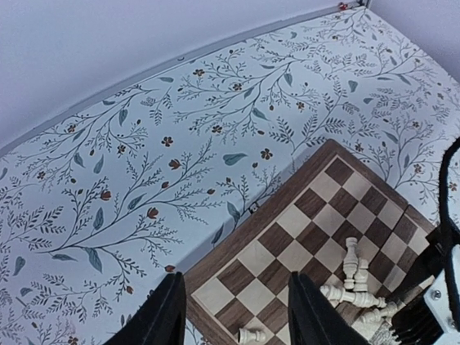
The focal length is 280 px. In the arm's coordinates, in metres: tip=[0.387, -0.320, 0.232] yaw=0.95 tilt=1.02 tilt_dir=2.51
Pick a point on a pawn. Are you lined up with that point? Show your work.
Pawn: at (247, 336)
Spot straight below the gripper: (232, 299)
Error right in the image ≈ 0.014 m
Error up in the image ≈ -0.039 m
Image right, in the arm's axes = (cos(yaw), sin(yaw)) = (cos(0.95), sin(0.95)) = (0.582, 0.813)
Image up, in the arm's axes = (-sin(yaw), cos(yaw)) = (-0.813, 0.582)
Move = error right * image right + error up * image up = 0.014 * (0.582, 0.813) + (-0.039) * (-0.813, 0.582) = (0.040, -0.011) m
Target = tip + move = (0.387, -0.320) + (0.040, -0.011) = (0.427, -0.331) m
Distance to move = sqrt(0.040^2 + (-0.011)^2) = 0.041 m
Lined up (within 0.02 m)? 0.041 >= 0.02, so no
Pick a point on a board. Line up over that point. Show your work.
Board: at (333, 201)
Spot straight below the gripper: (232, 299)
Error right in the image ≈ 0.122 m
Error up in the image ≈ 0.110 m
Image right, in the arm's axes = (cos(yaw), sin(yaw)) = (cos(0.95), sin(0.95)) = (0.582, 0.813)
Image up, in the arm's axes = (-sin(yaw), cos(yaw)) = (-0.813, 0.582)
Move = error right * image right + error up * image up = 0.122 * (0.582, 0.813) + 0.110 * (-0.813, 0.582) = (-0.018, 0.163) m
Target = tip + move = (0.387, -0.320) + (-0.018, 0.163) = (0.369, -0.157) m
Distance to move = sqrt((-0.018)^2 + 0.163^2) = 0.164 m
Lined up to begin with (within 0.02 m)? 0.164 >= 0.02, so no
